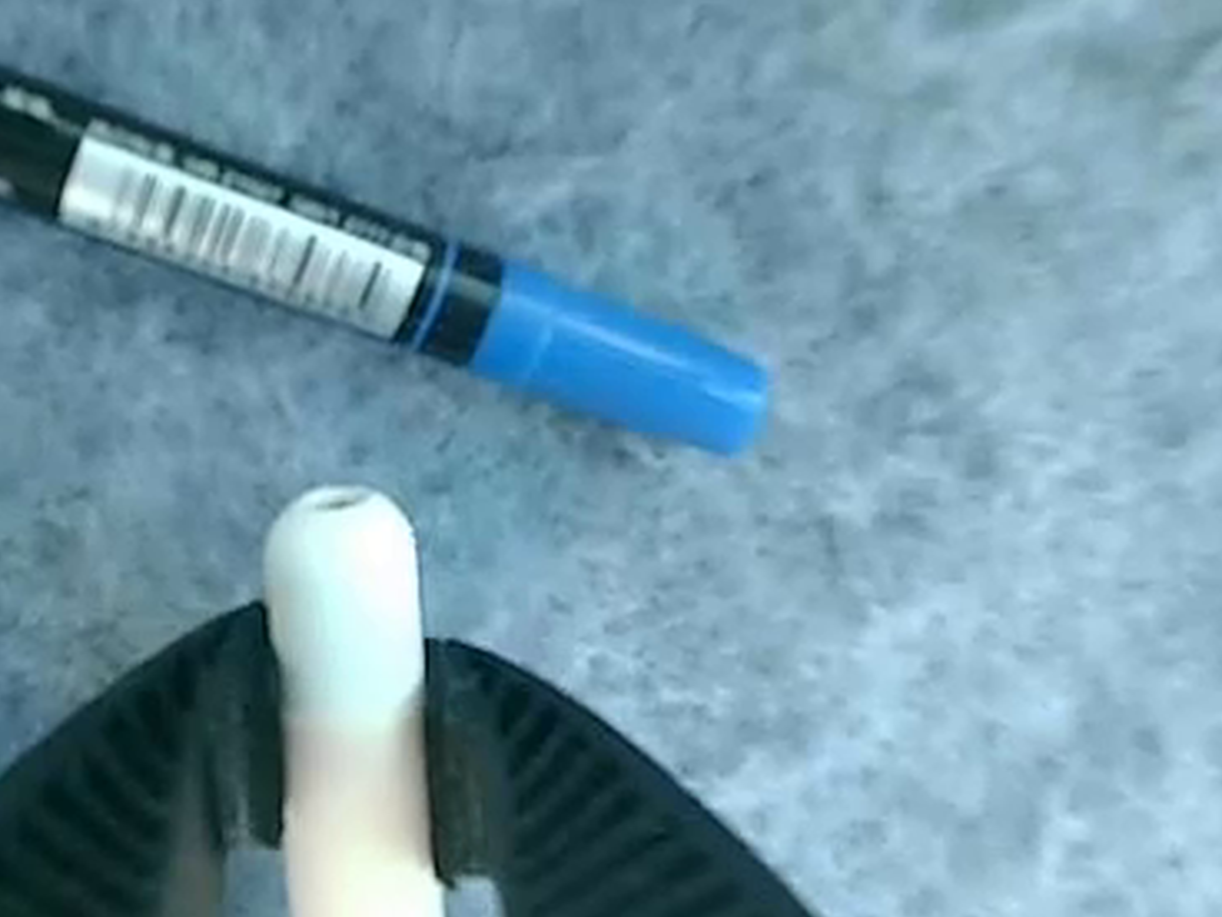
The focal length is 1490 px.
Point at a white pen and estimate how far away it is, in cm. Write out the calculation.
Position in the image: (347, 576)
Opposite edges: (284, 835), (430, 824)
Span in the image = sqrt((430 - 284)^2 + (835 - 824)^2) = 146 px
Real span: about 1.2 cm
Depth = focal length * real span / span in the image = 1490 * 1.2 / 146 = 12.2 cm
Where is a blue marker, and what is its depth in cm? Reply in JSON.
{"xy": [114, 187], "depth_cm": 11.5}
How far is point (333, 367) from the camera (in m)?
0.128
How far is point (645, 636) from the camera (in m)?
0.136
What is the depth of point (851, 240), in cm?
13.4
